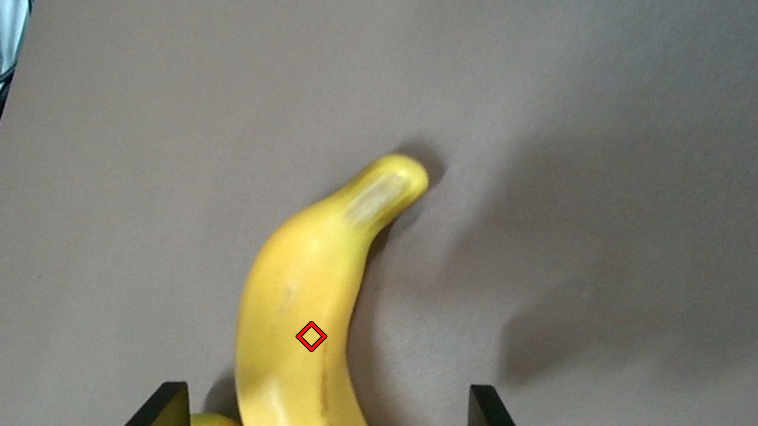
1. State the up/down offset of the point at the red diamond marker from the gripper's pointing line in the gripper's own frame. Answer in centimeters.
up: 3
